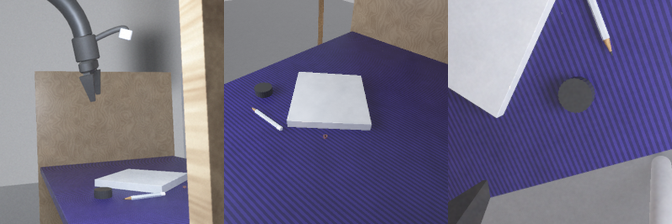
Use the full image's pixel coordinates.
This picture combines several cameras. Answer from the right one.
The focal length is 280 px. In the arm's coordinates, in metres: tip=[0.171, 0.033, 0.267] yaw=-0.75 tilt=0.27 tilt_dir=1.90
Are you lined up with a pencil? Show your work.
Pencil: pixel (594, 6)
Spot straight below the gripper: (627, 95)
Offset right in the picture ≈ -0.051 m
Offset up in the picture ≈ 0.121 m
Picture right, in the arm's axes = (cos(yaw), sin(yaw)) = (cos(-0.75), sin(-0.75)) = (0.732, -0.682)
Picture up, in the arm's axes = (-sin(yaw), cos(yaw)) = (0.682, 0.732)
Move = offset right × picture right + offset up × picture up = -0.051 × (0.732, -0.682) + 0.121 × (0.682, 0.732) = (0.045, 0.123) m
Goal = tip + move = (0.171, 0.033) + (0.045, 0.123) = (0.216, 0.156) m
Length of the move = √(0.045² + 0.123²) = 0.131 m
Lined up (within 0.02 m)? 0.131 ≥ 0.02, so no
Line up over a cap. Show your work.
Cap: pixel (576, 94)
Spot straight below the gripper: (627, 95)
Offset right in the picture ≈ -0.073 m
Offset up in the picture ≈ 0.000 m
Picture right, in the arm's axes = (cos(yaw), sin(yaw)) = (cos(-0.75), sin(-0.75)) = (0.732, -0.682)
Picture up, in the arm's axes = (-sin(yaw), cos(yaw)) = (0.682, 0.732)
Move = offset right × picture right + offset up × picture up = -0.073 × (0.732, -0.682) + 0.000 × (0.682, 0.732) = (-0.053, 0.050) m
Goal = tip + move = (0.171, 0.033) + (-0.053, 0.050) = (0.118, 0.083) m
Length of the move = √((-0.053)² + 0.050²) = 0.073 m
Lined up before the move (within 0.02 m)? 0.073 ≥ 0.02, so no
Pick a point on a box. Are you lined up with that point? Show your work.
Box: pixel (474, 23)
Spot straight below the gripper: (627, 95)
Offset right in the picture ≈ -0.227 m
Offset up in the picture ≈ 0.099 m
Picture right, in the arm's axes = (cos(yaw), sin(yaw)) = (cos(-0.75), sin(-0.75)) = (0.732, -0.682)
Picture up, in the arm's axes = (-sin(yaw), cos(yaw)) = (0.682, 0.732)
Move = offset right × picture right + offset up × picture up = -0.227 × (0.732, -0.682) + 0.099 × (0.682, 0.732) = (-0.099, 0.227) m
Goal = tip + move = (0.171, 0.033) + (-0.099, 0.227) = (0.072, 0.260) m
Length of the move = √((-0.099)² + 0.227²) = 0.248 m
Lined up (within 0.02 m)? 0.248 ≥ 0.02, so no
